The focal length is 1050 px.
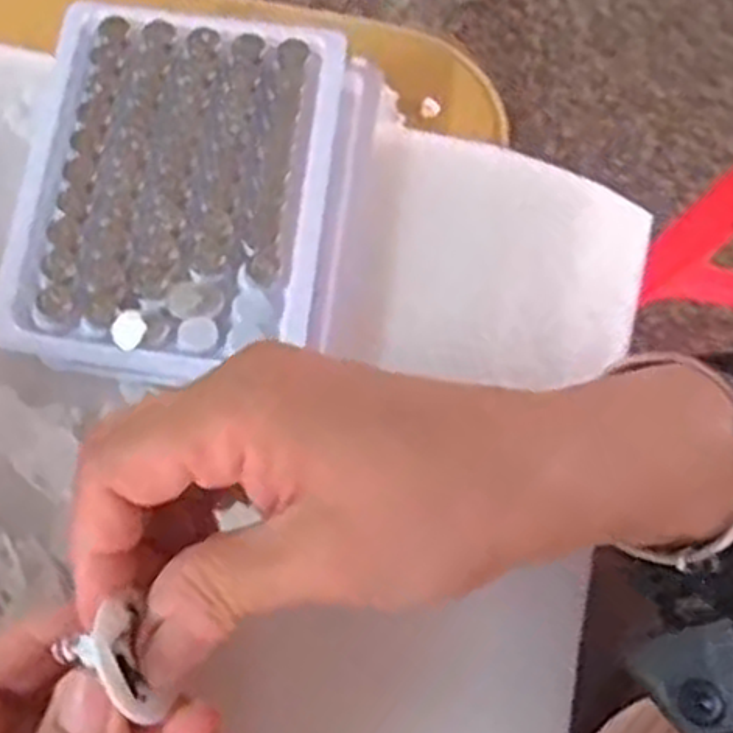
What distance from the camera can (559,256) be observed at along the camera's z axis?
0.39 m

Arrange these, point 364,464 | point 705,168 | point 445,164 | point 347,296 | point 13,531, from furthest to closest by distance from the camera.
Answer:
1. point 705,168
2. point 445,164
3. point 347,296
4. point 13,531
5. point 364,464

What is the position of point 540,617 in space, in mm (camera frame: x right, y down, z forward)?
(53, 79, 337)

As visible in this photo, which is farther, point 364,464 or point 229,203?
point 229,203

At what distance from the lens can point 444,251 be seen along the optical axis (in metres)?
0.37

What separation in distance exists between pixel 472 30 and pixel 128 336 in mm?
1138

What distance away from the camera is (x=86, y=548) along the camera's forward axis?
9.49 inches

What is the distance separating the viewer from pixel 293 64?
1.195ft

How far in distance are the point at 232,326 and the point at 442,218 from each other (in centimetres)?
8.9

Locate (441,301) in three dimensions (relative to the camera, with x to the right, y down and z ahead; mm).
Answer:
(24, -21, 362)

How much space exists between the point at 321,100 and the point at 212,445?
0.553 feet

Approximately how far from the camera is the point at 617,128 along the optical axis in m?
1.32

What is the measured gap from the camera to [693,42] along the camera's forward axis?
4.519 ft

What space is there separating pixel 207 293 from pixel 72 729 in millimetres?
146

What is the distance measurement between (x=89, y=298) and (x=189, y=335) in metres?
0.03

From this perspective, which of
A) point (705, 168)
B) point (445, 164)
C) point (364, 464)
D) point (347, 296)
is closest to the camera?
point (364, 464)

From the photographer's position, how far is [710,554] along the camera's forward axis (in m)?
0.29

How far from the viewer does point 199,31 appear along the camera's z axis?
36.4cm

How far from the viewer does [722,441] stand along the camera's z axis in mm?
281

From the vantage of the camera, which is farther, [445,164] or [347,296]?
[445,164]

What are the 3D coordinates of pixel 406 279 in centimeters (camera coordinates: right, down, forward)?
(1.2, -2.9, 36.1)

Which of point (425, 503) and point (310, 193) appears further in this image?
point (310, 193)

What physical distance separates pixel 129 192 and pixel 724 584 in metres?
0.21
